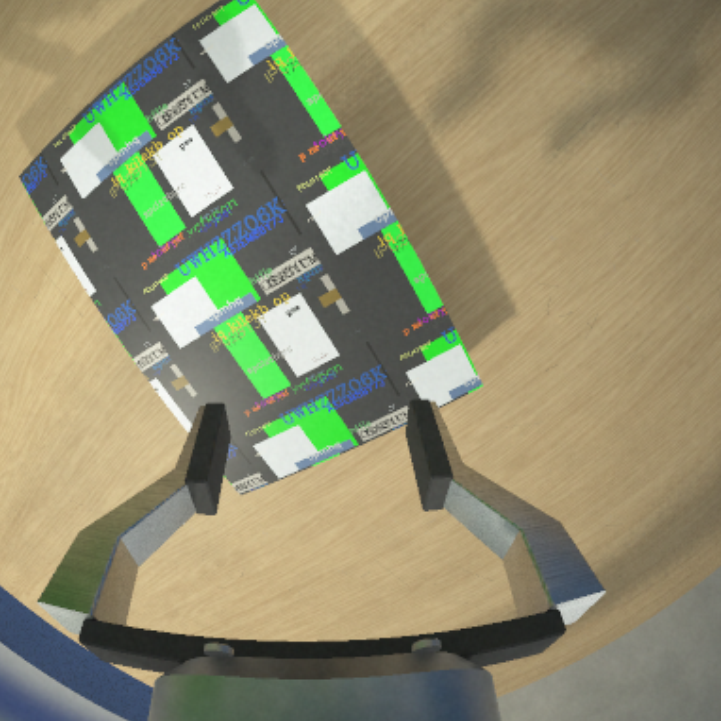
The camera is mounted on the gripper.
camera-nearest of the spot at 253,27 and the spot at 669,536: The spot at 253,27
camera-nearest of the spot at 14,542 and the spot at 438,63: The spot at 438,63
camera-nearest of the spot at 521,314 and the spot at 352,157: The spot at 352,157
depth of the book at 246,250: 0.181 meters
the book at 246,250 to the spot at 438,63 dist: 0.130 meters
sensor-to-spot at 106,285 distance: 0.186 meters
